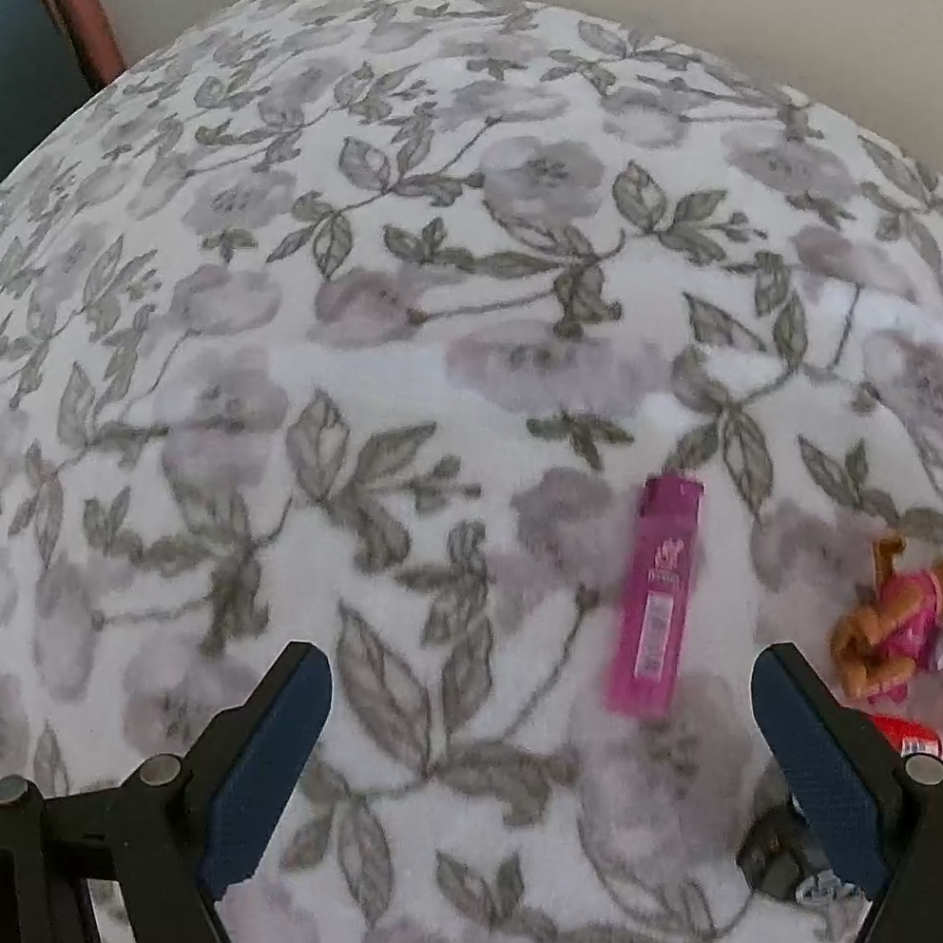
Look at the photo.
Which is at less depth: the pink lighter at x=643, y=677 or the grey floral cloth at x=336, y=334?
The pink lighter is the nearer one.
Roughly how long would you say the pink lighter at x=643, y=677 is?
Estimated 81 millimetres.
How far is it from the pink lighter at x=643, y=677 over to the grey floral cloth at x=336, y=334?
Just about 180 millimetres.
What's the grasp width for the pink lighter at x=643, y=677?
Approximately 21 millimetres.
